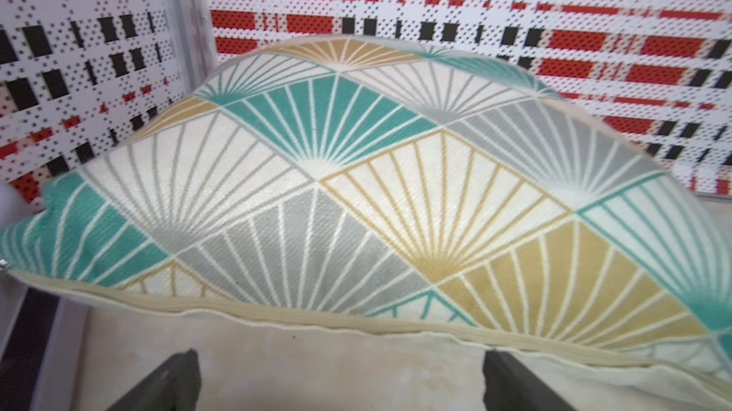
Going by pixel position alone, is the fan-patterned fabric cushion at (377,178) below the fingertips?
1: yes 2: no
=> 2
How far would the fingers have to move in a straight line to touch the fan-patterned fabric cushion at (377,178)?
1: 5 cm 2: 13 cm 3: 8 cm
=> 3
